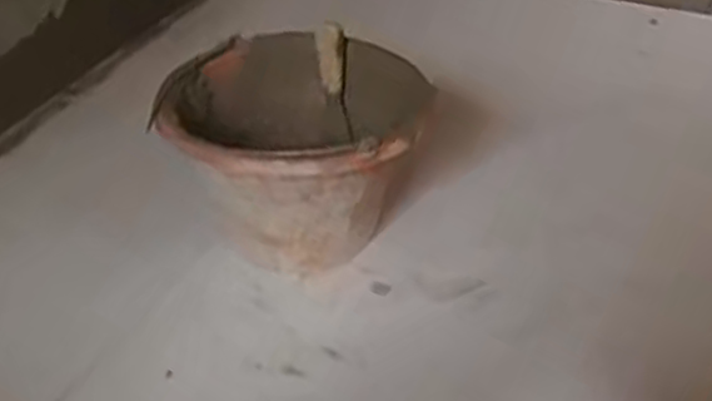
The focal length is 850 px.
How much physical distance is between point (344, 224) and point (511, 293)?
16.9cm

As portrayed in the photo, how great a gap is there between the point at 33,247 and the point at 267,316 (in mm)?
275

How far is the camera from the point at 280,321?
76.8cm

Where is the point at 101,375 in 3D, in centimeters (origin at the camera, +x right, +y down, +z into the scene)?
(-21.7, 14.9, 72.6)

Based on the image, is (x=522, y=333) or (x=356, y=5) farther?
(x=356, y=5)

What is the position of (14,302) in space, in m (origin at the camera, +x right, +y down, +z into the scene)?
(-0.332, 0.099, 0.821)

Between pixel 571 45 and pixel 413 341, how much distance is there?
0.642 meters

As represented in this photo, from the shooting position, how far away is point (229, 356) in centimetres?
73.7

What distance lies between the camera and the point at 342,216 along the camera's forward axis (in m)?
0.777

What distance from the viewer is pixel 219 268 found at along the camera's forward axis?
81.0 centimetres

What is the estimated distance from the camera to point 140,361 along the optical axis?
2.409ft

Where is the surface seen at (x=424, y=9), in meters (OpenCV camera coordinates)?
(0.110, -0.306, 1.374)

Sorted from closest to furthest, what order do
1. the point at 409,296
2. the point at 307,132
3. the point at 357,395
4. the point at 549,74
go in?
the point at 357,395 < the point at 409,296 < the point at 307,132 < the point at 549,74

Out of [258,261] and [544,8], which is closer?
[258,261]

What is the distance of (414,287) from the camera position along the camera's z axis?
0.814 meters

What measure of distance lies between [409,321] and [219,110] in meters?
0.306

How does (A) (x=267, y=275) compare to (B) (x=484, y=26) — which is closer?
(A) (x=267, y=275)

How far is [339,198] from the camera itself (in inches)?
30.13

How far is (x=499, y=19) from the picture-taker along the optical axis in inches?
52.97

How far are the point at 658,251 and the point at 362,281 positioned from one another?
287mm

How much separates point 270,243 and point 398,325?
14.0 cm

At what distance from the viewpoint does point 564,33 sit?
1285mm

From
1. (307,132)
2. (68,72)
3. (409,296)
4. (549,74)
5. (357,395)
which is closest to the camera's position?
(357,395)
